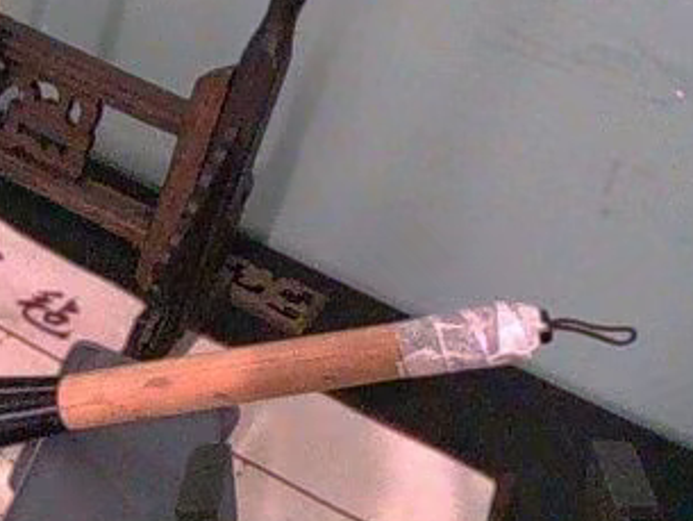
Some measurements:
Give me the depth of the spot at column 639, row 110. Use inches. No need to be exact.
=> About 15in from the camera.
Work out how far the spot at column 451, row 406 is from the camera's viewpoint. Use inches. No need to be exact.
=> The spot at column 451, row 406 sits about 16in away.
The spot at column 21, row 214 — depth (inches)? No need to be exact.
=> The camera is 16in from the spot at column 21, row 214.
